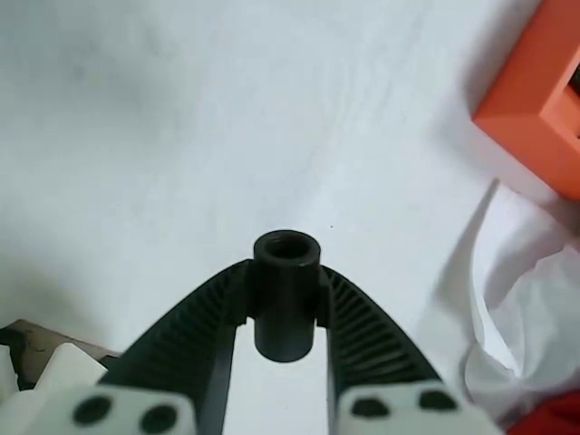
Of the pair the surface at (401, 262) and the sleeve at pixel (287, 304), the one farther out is the surface at (401, 262).
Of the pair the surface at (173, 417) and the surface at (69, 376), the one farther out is the surface at (69, 376).
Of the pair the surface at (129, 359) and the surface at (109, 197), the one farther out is the surface at (109, 197).
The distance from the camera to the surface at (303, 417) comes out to 0.251 metres.
